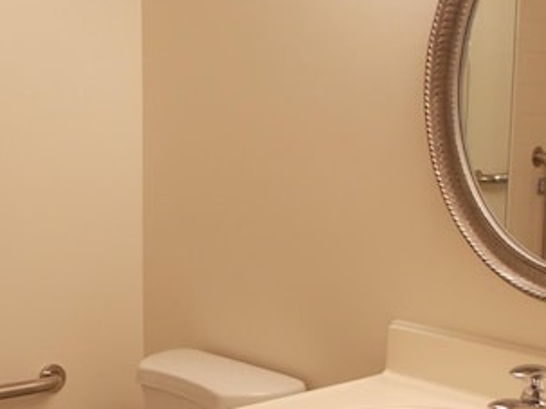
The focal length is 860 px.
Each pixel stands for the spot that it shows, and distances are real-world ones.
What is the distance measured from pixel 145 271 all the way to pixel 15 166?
1.48 feet

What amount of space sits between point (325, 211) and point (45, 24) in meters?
0.82

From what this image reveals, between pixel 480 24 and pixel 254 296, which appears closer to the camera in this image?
pixel 480 24

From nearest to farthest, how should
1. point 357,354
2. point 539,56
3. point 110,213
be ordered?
point 539,56 → point 357,354 → point 110,213

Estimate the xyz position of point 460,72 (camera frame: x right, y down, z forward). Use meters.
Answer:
(0.31, -0.21, 1.50)

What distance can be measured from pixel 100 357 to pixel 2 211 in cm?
47

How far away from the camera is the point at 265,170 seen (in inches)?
73.3

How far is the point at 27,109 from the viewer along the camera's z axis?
1.99m

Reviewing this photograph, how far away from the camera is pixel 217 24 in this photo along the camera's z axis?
1971mm

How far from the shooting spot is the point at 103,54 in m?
2.13

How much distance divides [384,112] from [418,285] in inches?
12.7

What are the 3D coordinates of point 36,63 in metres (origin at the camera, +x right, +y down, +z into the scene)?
(-0.56, -0.33, 2.01)

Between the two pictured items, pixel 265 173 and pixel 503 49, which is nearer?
pixel 503 49

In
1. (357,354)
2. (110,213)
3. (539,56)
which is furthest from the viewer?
(110,213)

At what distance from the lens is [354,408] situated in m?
1.38

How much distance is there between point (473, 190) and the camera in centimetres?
147

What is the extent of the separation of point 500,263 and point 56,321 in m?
1.11

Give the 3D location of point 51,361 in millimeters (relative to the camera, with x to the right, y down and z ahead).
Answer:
(-549, 388, 2059)

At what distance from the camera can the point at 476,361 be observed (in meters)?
1.45

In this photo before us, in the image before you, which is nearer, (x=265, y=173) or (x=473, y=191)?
(x=473, y=191)

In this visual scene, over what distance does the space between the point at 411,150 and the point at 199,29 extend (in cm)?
68

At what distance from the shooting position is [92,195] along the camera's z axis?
6.95ft

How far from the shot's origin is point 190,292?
207 cm
